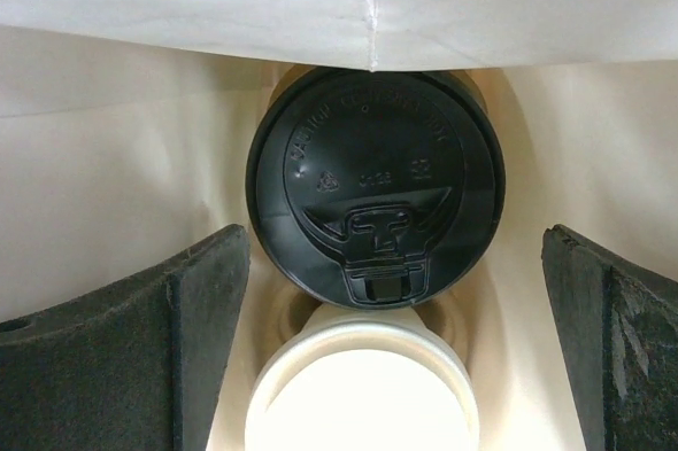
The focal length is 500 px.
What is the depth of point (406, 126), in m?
0.156
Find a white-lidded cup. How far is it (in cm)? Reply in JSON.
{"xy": [362, 387], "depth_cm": 17.8}
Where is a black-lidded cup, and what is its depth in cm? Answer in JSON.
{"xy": [376, 186], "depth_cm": 15.8}
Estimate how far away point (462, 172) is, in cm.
15.9
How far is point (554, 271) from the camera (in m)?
0.140
